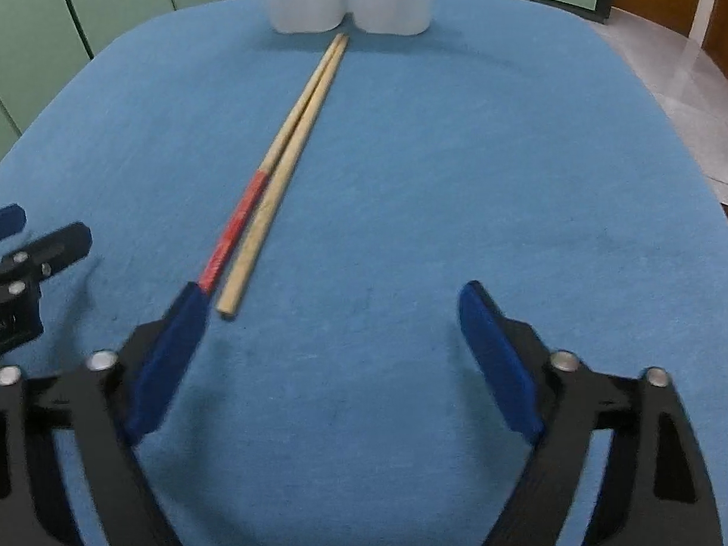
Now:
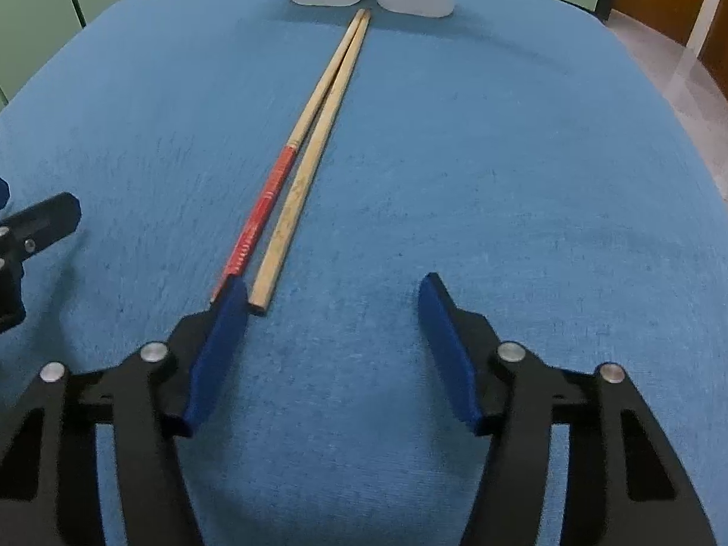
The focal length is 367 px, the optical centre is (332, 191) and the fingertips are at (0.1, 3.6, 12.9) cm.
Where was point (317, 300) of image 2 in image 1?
[280, 306]
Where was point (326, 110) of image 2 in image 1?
[297, 135]
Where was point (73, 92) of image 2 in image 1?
[77, 126]
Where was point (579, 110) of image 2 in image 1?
[553, 116]
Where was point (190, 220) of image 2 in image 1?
[175, 239]
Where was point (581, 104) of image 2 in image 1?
[555, 110]
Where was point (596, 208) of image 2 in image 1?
[564, 212]
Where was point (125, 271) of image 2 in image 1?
[119, 285]
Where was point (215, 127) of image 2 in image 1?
[199, 156]
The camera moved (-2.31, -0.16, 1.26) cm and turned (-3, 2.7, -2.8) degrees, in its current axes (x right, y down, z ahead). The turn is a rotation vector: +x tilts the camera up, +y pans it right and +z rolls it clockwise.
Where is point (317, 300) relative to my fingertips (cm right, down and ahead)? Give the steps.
In image 1: (280, 306)
Lens distortion: small
Without the rotation = (280, 306) rotated by (3, -2.7, 2.8) degrees = (258, 283)
Parallax in x = 258 - 317 = -59 px
Pixels from centre = 258 - 332 = -74 px
Depth = (focal length * move right - pixels from centre * move ahead) / parallax = (367 * (-2.31) - (-74) * 1.26) / (-59) = (-847.77 - (-93.24)) / (-59) = -754.53 / (-59) = 12.8 cm
Right of the camera = (x - centre x) * depth / focal length = (317 - 332) * 12.8 / 367 = -0.5 cm
Down from the camera = (y - centre y) * depth / focal length = (300 - 191) * 12.8 / 367 = 3.8 cm
Offset = (right, down, depth) - fingertips = (-0.5, 3.8, 12.8) - (0.1, 3.6, 12.9) = (-0.6, 0.2, -0.1) cm
Between the fingers? yes
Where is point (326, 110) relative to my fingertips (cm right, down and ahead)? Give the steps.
In image 1: (297, 135)
Lens distortion: small
Without the rotation = (297, 135) rotated by (3, -2.7, 2.8) degrees = (282, 113)
Parallax in x = 282 - 326 = -44 px
Pixels from centre = 282 - 332 = -50 px
Depth = (focal length * move right - pixels from centre * move ahead) / parallax = (367 * (-2.31) - (-50) * 1.26) / (-44) = (-847.77 - (-63)) / (-44) = -784.77 / (-44) = 17.8 cm
Right of the camera = (x - centre x) * depth / focal length = (326 - 332) * 17.8 / 367 = -0.3 cm
Down from the camera = (y - centre y) * depth / focal length = (110 - 191) * 17.8 / 367 = -3.9 cm
Offset = (right, down, depth) - fingertips = (-0.3, -3.9, 17.8) - (0.1, 3.6, 12.9) = (-0.4, -7.5, 4.9) cm
Between the fingers? no
